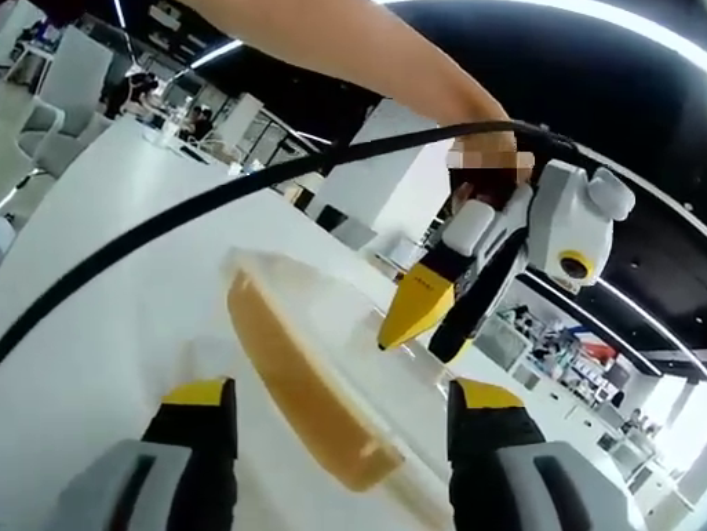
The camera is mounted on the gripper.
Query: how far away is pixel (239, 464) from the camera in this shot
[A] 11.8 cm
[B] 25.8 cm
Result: A
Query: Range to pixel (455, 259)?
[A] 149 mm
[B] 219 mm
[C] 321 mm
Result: A
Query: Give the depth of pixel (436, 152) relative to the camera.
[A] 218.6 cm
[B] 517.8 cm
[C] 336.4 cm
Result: C
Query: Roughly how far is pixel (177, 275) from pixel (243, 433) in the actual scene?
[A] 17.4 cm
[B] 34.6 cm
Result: A
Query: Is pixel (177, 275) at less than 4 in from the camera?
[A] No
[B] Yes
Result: A
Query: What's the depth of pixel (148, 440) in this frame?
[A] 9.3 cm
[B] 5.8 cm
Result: B
